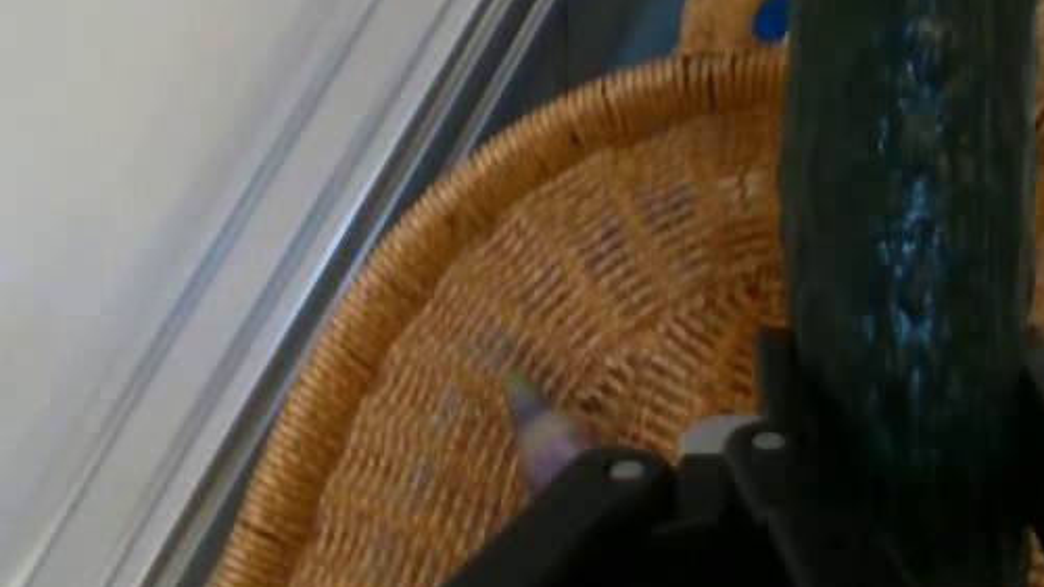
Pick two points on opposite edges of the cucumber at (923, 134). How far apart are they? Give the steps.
Real size ≈ 3.1 cm
Edge pixels: (784, 128), (1032, 139)
Size in the image = √((1032 - 784)² + (139 - 128)²) = 248 px
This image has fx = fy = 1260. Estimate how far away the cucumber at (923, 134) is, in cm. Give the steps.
Depth = focal length · real size / size in the image = 1260 · 3.1 / 248 = 15.8 cm
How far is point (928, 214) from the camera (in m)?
0.152
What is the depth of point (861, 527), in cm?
11.4
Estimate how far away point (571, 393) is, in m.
0.385
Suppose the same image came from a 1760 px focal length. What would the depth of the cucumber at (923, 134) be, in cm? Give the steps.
Depth = focal length · real size / size in the image = 1760 · 3.1 / 248 = 22.0 cm
